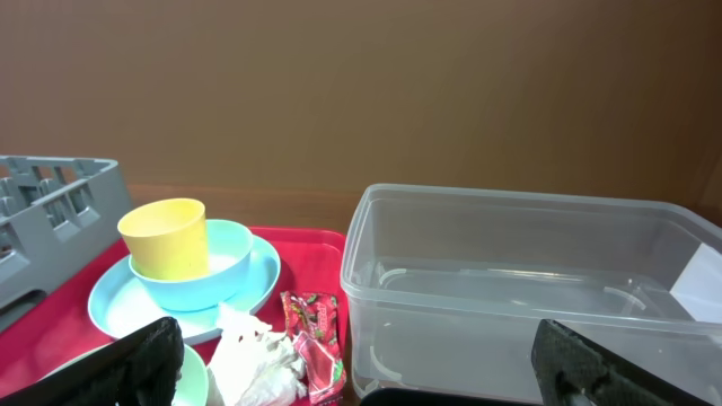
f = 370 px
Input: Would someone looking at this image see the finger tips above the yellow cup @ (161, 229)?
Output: Nope
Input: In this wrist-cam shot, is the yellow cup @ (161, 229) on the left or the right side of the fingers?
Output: left
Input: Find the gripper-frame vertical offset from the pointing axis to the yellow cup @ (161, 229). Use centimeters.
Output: down: 9.6
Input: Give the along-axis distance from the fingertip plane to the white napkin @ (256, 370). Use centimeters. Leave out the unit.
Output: 12.2
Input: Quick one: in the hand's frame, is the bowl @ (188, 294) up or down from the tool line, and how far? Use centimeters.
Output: down: 14.2
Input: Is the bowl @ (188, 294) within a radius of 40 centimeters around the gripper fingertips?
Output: Yep
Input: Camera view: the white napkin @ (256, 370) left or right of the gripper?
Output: left
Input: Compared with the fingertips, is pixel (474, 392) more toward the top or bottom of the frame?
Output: Bottom
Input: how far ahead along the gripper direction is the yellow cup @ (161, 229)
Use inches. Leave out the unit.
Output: 9.1
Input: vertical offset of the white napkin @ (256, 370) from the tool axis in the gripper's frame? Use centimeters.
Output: down: 15.5
